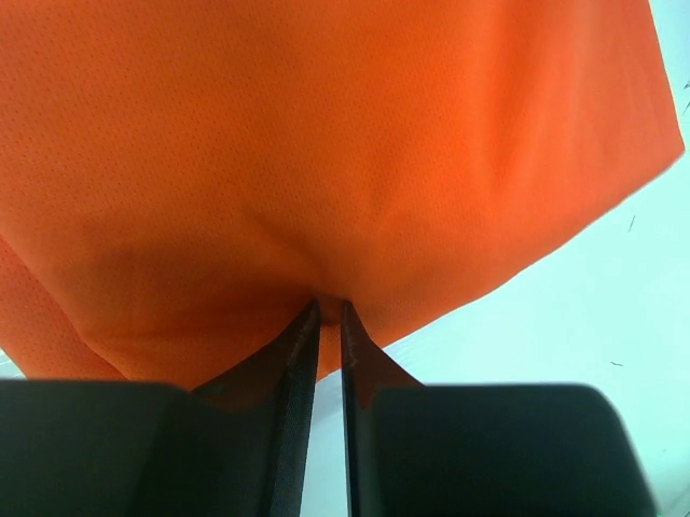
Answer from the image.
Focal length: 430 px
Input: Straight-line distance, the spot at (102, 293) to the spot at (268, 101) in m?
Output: 0.068 meters.
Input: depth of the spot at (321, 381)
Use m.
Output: 0.168 meters.
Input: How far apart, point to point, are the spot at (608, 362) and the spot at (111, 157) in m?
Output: 0.300 meters.
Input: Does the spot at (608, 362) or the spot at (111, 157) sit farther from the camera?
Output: The spot at (608, 362).
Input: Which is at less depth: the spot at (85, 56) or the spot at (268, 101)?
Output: The spot at (85, 56).
